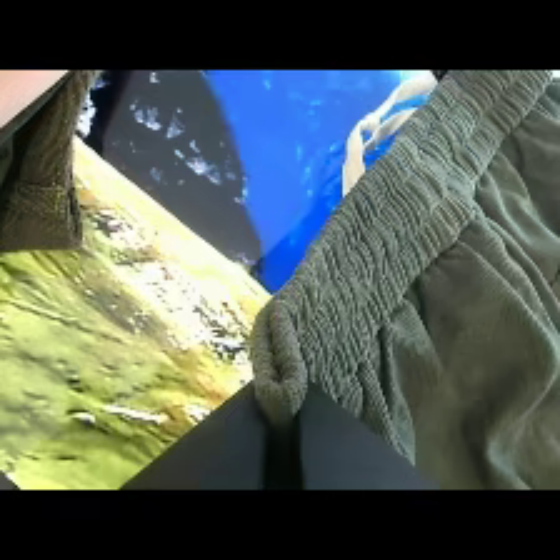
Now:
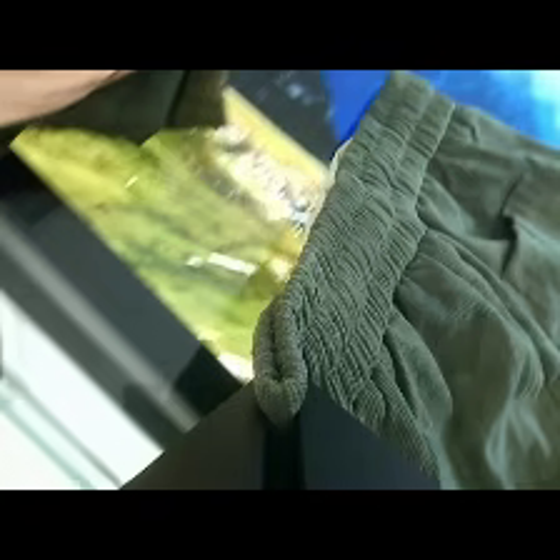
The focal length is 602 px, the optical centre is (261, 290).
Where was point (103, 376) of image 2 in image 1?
out of view
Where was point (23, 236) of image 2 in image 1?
out of view
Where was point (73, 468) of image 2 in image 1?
out of view
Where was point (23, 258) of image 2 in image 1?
out of view
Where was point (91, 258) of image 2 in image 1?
out of view
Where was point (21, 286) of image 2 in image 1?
out of view
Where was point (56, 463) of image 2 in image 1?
out of view
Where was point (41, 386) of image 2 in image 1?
out of view
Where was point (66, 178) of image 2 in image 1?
out of view
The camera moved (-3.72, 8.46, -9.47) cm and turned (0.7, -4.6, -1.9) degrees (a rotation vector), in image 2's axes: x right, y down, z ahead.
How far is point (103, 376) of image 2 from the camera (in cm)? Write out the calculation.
Match in image 1: out of view, so can't triangulate
Depth by eye ≈ 38.7 cm
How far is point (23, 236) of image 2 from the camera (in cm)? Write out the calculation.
Match in image 1: out of view, so can't triangulate
Depth by eye ≈ 39.4 cm
